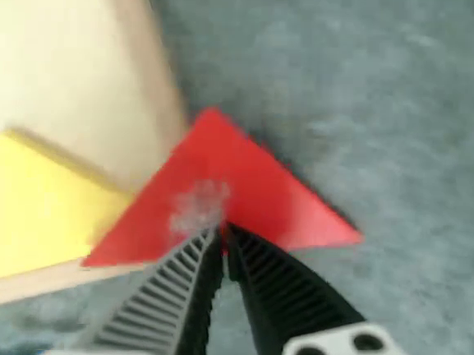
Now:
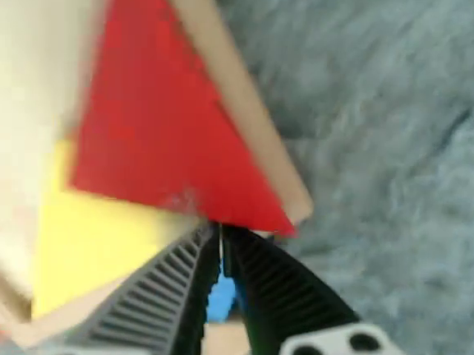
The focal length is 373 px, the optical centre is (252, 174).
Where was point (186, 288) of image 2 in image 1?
on the gripper
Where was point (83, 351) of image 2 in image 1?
on the gripper
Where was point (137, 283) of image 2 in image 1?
on the gripper
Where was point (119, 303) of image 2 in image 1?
on the gripper
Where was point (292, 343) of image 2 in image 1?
on the gripper
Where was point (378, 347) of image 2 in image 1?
on the gripper
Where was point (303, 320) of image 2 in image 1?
on the gripper
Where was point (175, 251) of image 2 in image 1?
on the gripper
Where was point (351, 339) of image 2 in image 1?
on the gripper
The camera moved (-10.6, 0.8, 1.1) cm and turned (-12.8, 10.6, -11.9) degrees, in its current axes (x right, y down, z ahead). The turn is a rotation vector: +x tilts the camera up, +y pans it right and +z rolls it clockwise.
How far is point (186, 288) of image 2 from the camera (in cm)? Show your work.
In image 1: it moves with the camera, so can't triangulate
Depth: about 9.1 cm
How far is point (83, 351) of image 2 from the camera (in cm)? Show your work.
In image 1: it moves with the camera, so can't triangulate
Depth: about 7.0 cm
